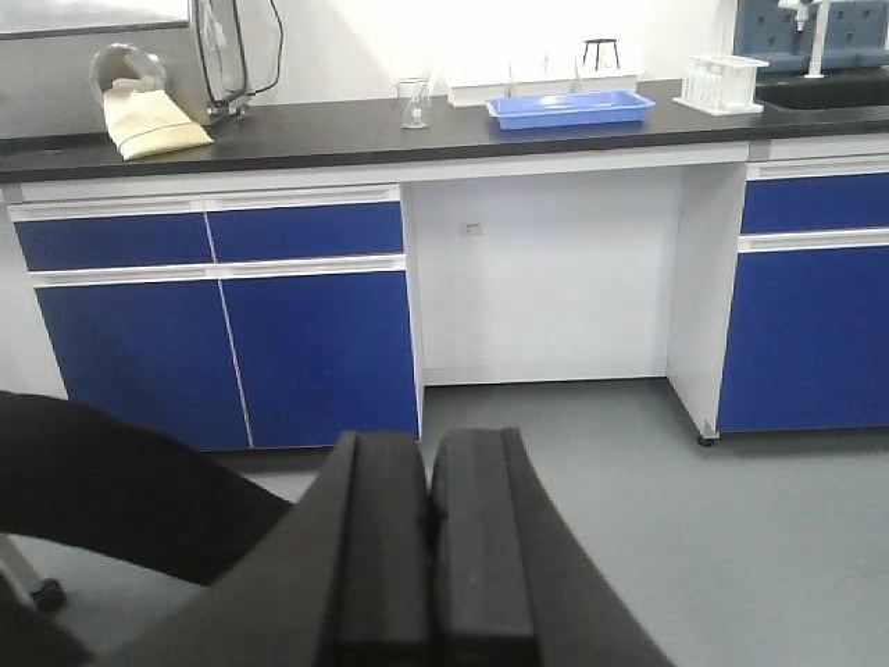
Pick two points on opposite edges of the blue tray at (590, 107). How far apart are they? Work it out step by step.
Real size ≈ 31.9 cm
Edge pixels: (491, 114), (653, 103)
Apparent size = √((653 − 491)² + (114 − 103)²) = 162 px
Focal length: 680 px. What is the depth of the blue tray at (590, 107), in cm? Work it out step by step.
Depth = focal length × real size / apparent size = 680 × 31.9 / 162 = 133.9 cm
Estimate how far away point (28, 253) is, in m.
1.42
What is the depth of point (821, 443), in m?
1.58
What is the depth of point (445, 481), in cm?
9.5
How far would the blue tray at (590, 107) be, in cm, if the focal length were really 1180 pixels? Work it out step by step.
Depth = focal length × real size / apparent size = 1180 × 31.9 / 162 = 232.4 cm
